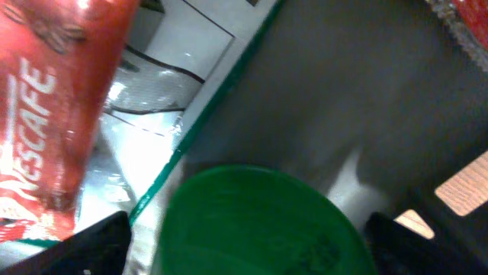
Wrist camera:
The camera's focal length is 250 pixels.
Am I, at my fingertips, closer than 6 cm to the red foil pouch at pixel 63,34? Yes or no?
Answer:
no
